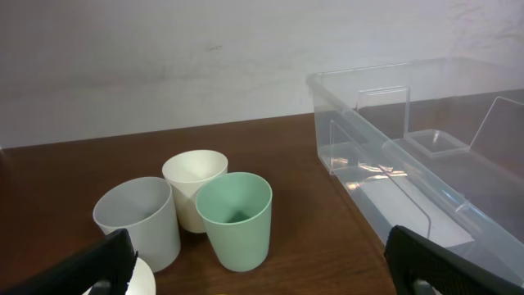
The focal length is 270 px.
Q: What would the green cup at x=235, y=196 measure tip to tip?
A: It comes to about 4.0 inches.
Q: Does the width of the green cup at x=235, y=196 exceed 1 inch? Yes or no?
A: yes
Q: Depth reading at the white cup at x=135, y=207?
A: Estimated at 12.0 inches.
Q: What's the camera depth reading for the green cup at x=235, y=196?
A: Somewhere near 12.0 inches.
